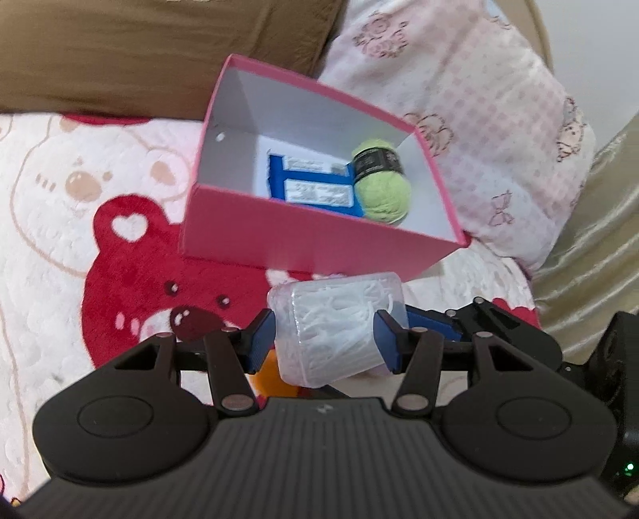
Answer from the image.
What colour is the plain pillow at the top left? Brown
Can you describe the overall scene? A black gripper holds a clear plastic container of white items above a bed with a bear-print cover. Behind it is an open box with a blue packet and a ball of yarn inside. A brown pillow and a patterned pillow lie at the back.
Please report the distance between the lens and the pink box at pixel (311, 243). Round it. about 0.26 m
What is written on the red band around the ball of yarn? The band is black, not red.
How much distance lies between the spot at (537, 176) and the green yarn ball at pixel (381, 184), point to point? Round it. about 0.35 m
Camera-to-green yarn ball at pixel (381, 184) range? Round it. about 0.36 m
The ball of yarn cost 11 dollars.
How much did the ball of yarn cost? The ball of yarn cost 11 dollars.
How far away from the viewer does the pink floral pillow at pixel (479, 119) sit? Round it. about 0.40 m
